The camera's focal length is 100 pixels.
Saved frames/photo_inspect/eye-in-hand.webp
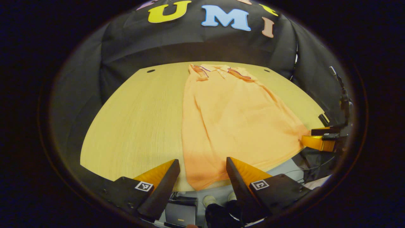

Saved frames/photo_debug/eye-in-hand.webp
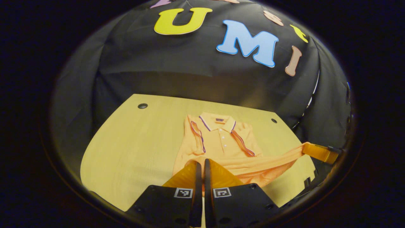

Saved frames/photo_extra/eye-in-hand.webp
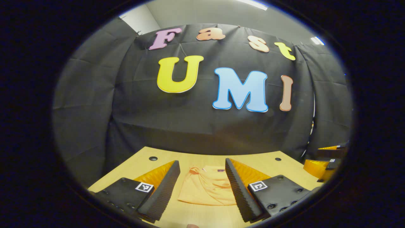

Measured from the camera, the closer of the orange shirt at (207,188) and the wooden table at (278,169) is the orange shirt.
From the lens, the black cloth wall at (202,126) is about 656 mm away.
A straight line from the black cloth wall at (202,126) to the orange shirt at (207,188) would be 427 mm long.
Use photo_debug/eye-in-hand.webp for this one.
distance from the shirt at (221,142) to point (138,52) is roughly 697 mm
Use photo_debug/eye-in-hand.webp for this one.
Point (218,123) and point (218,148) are 145 mm apart.
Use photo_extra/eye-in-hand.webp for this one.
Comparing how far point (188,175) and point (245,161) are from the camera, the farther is point (245,161).
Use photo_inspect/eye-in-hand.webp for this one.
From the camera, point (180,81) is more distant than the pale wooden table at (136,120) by 171 mm.
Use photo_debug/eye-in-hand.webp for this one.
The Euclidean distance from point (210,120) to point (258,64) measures 467 mm.
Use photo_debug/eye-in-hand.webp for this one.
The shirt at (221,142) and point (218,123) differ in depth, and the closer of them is the shirt at (221,142).
